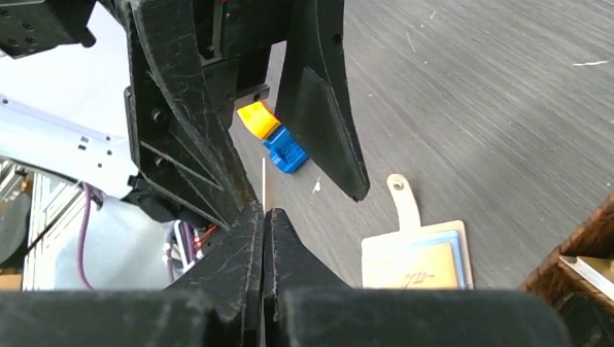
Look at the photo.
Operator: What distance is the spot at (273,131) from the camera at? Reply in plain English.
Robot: The distance from the camera to the spot at (273,131) is 55.5 centimeters.
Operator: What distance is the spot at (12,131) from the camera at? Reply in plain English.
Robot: The distance from the camera to the spot at (12,131) is 42.6 centimeters.
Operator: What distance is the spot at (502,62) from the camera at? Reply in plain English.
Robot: The distance from the camera to the spot at (502,62) is 45.4 centimeters.
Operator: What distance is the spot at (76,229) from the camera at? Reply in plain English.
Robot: The distance from the camera to the spot at (76,229) is 88.4 centimeters.
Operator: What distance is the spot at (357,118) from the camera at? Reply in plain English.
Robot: The distance from the camera to the spot at (357,118) is 54.1 centimeters.
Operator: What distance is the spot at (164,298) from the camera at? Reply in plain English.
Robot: The distance from the camera to the spot at (164,298) is 3.4 centimeters.
